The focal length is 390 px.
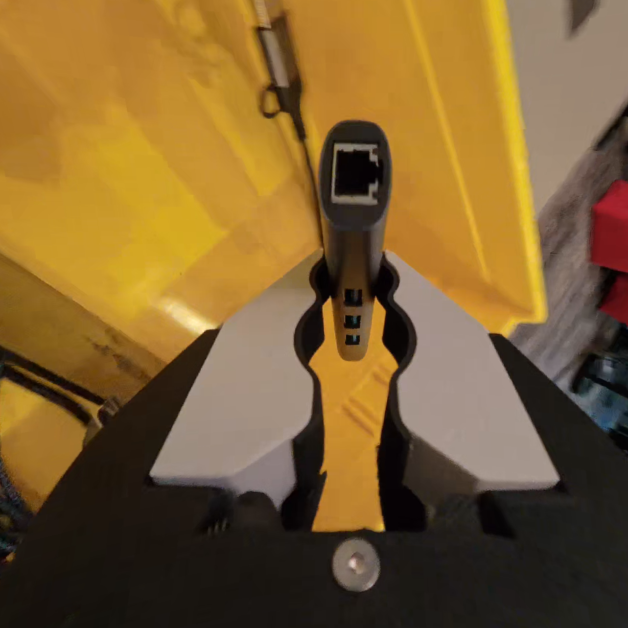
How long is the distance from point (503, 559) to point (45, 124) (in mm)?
172

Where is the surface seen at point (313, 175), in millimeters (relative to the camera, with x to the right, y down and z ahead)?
(1, -72, 200)

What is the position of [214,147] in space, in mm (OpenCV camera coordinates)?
(-41, -72, 171)

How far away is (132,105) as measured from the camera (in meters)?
0.149

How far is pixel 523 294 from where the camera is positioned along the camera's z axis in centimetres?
18.1

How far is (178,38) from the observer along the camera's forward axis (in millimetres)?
148

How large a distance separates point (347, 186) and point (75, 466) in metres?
0.071

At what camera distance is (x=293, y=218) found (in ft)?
0.673

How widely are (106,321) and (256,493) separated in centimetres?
13.9

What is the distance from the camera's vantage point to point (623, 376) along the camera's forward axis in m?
3.598

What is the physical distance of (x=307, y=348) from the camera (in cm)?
10.1

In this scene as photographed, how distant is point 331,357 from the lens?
226 mm

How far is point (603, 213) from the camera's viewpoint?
6.391 feet

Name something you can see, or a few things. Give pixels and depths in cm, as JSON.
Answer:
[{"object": "dark grey hub", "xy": [355, 200], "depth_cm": 8.2}]

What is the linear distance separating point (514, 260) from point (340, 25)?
117 millimetres
